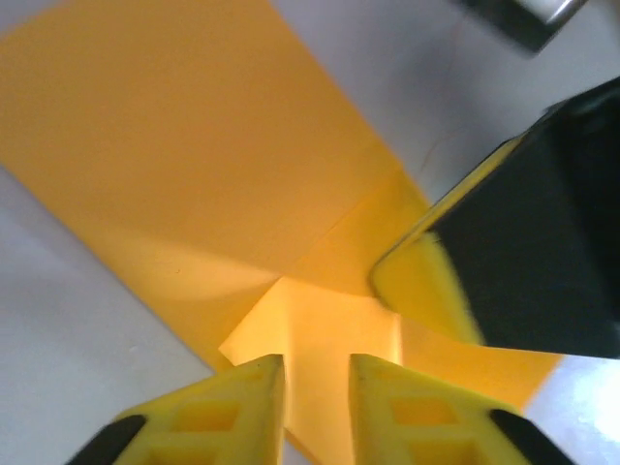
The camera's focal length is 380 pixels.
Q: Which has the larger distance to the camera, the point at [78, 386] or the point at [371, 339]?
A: The point at [371, 339]
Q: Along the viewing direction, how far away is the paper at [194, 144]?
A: 4.8 inches
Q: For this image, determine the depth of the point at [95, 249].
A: 4.4 inches
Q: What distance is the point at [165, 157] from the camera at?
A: 4.7 inches
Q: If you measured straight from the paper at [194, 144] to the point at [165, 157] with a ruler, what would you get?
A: 0.4 inches
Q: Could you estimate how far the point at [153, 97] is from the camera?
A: 4.7 inches
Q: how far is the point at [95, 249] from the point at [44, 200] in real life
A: 0.8 inches
